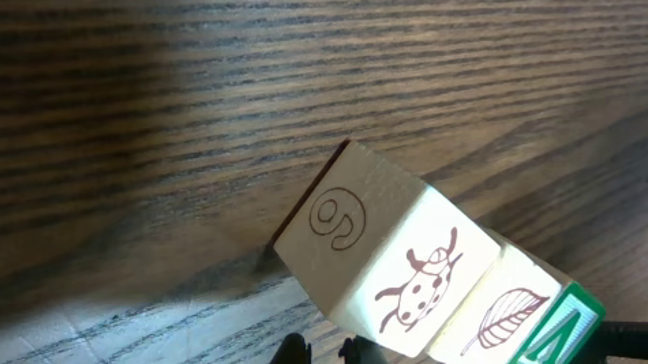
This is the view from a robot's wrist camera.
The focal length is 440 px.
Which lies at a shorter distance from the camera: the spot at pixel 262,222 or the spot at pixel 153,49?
spot at pixel 153,49
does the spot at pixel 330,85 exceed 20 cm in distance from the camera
No
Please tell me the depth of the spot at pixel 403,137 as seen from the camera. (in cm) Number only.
10.8
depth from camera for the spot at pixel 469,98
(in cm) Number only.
11.3
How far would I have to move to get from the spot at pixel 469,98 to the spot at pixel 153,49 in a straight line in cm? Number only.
7.6
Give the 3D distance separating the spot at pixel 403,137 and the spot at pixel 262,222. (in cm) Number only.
4.0
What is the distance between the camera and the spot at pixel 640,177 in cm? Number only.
16.5
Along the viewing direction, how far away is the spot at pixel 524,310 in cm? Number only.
10.5
